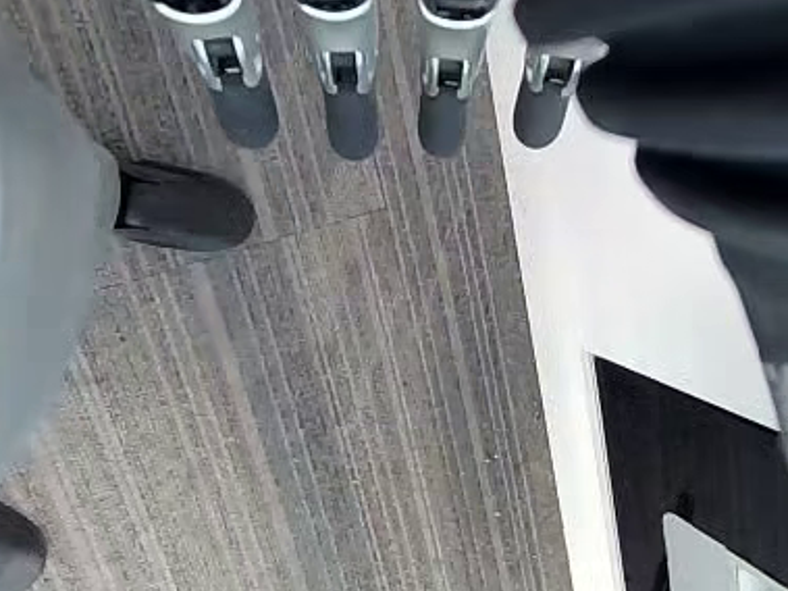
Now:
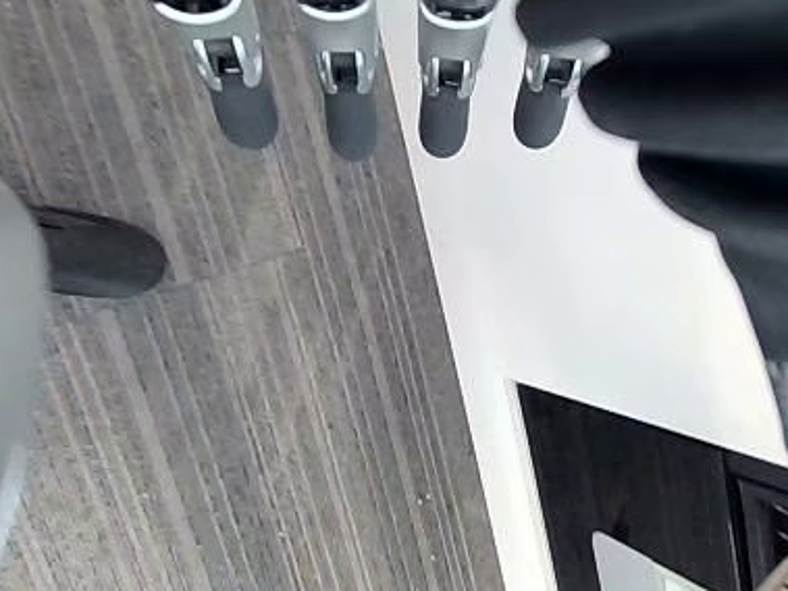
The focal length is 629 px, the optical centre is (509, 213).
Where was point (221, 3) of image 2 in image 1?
on the gripper
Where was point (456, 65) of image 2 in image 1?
on the gripper
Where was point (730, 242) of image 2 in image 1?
on the gripper
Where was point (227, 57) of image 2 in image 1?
on the gripper
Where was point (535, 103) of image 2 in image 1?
on the gripper
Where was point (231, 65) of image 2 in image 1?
on the gripper
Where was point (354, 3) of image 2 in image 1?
on the gripper
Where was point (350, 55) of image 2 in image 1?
on the gripper
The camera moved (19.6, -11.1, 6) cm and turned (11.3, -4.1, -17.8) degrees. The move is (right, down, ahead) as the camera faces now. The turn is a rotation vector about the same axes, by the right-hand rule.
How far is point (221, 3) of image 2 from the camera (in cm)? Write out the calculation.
Same point in image 1: it moves with the camera, so can't triangulate
Depth by eye ≈ 11.3 cm
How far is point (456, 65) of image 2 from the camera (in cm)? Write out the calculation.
Same point in image 1: it moves with the camera, so can't triangulate
Depth by eye ≈ 15.8 cm
